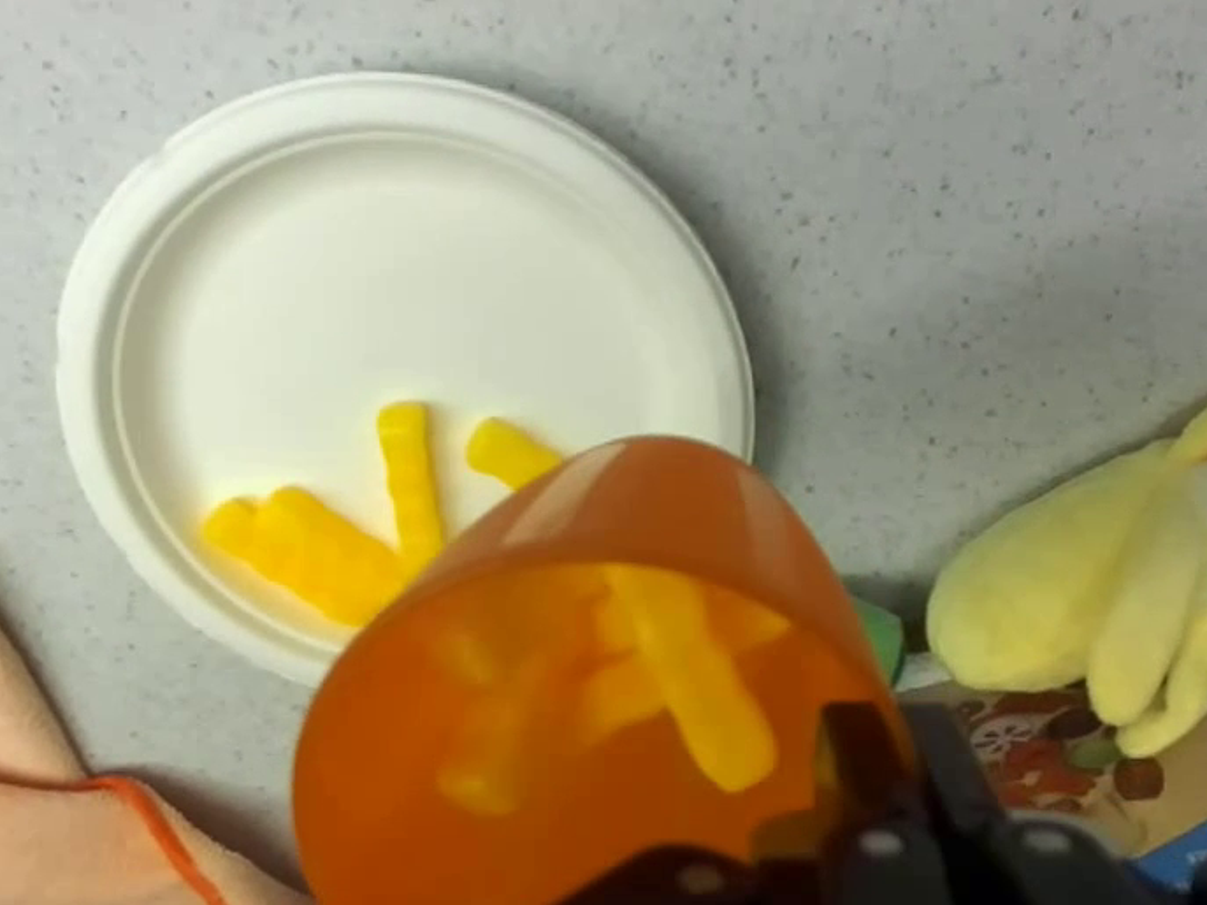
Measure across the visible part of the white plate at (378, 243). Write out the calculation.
Physical size: about 16.8 cm
Edges: (83, 490), (658, 193)
Apparent size = sqrt((658 - 83)^2 + (490 - 193)^2) = 647 px
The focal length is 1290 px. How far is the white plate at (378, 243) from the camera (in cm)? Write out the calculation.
Distance = focal length * physical size / apparent size = 1290 * 16.8 / 647 = 33.5 cm
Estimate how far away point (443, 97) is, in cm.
28.5
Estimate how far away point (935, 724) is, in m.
0.16
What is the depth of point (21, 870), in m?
0.41
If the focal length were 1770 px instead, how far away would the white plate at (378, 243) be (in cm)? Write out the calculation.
Distance = focal length * physical size / apparent size = 1770 * 16.8 / 647 = 46.0 cm
